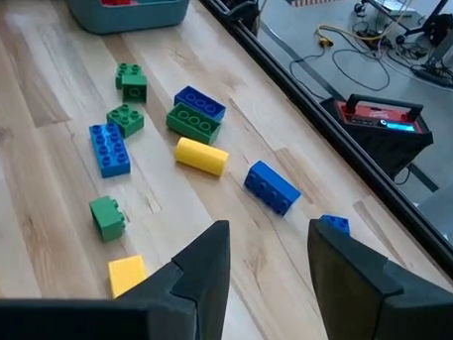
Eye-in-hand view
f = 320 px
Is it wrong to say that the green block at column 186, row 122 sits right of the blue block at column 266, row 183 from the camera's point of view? Yes
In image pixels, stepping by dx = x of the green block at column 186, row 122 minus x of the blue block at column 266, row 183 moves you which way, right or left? Left
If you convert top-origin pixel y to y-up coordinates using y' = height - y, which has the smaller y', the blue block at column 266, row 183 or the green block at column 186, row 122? The blue block
